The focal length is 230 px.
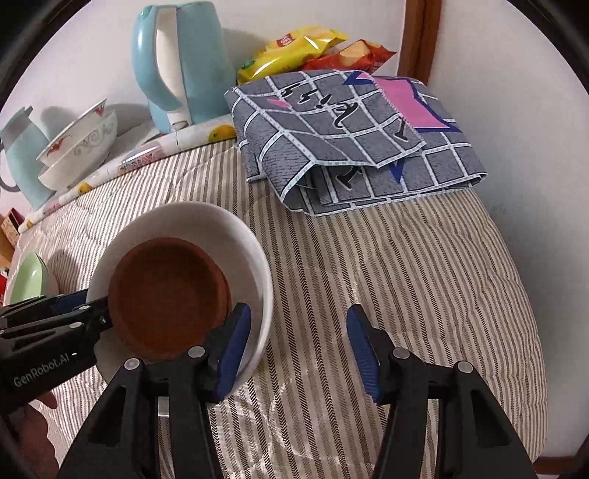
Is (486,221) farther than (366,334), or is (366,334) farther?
(486,221)

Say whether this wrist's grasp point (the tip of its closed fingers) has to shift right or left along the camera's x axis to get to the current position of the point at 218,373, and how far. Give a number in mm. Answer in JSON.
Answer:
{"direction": "left", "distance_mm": 29}

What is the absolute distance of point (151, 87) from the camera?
0.16m

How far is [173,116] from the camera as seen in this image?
0.750 ft

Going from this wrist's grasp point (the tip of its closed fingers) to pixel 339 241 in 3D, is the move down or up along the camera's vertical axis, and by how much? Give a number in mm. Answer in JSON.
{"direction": "up", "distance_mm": 44}

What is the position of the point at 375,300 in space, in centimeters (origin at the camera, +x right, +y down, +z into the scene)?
(5.5, 3.6, 15.4)

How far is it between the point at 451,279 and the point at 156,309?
0.22 m

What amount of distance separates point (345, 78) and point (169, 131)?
0.24m

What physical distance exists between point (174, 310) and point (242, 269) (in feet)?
0.15

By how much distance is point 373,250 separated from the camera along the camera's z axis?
176mm

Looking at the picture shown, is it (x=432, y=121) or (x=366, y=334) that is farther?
(x=432, y=121)

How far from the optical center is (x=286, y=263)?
0.559ft

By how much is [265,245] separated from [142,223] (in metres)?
0.10

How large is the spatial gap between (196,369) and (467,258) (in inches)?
8.73

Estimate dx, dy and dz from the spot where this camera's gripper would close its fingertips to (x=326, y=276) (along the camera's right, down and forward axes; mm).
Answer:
(19, -18, 36)

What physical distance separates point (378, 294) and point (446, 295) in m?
0.06

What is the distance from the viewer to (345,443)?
104 mm

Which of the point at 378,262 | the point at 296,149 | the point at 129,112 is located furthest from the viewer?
the point at 129,112

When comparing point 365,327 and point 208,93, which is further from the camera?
point 208,93

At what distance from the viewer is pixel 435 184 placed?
197 millimetres

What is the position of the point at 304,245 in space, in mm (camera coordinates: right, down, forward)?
(4, -4, 177)

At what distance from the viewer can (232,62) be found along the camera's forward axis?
238 mm

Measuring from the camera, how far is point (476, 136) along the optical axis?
0.27m

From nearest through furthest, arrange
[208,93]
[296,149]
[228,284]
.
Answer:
1. [228,284]
2. [296,149]
3. [208,93]

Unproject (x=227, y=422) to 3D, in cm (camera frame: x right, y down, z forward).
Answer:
(-4.7, 11.3, 11.2)

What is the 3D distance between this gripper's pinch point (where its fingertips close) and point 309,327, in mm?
23

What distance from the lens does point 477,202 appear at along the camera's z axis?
205mm
